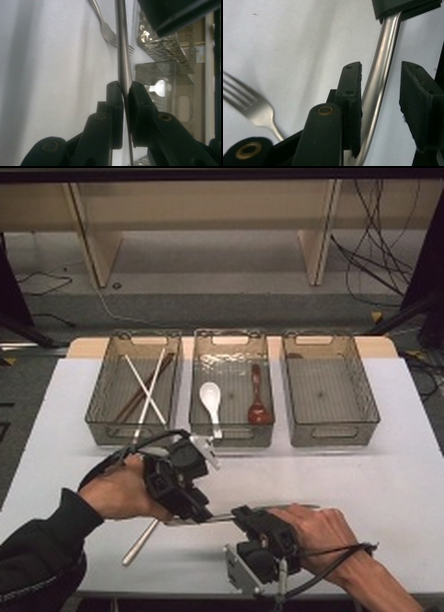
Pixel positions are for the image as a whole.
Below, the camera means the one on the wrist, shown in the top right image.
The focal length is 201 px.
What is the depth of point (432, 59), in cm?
22.4
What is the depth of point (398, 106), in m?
0.214
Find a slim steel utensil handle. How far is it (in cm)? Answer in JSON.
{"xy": [387, 46], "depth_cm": 8.9}
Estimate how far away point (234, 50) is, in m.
0.191
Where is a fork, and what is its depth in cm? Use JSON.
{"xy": [245, 101], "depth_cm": 18.8}
